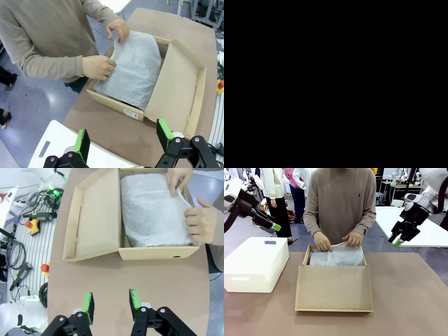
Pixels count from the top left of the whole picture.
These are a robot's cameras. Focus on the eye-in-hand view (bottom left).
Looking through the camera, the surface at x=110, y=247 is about 0.328 m away.
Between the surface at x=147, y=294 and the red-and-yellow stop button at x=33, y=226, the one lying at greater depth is the red-and-yellow stop button at x=33, y=226.
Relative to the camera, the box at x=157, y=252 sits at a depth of 0.315 m.
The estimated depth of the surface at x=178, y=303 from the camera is 0.349 m.
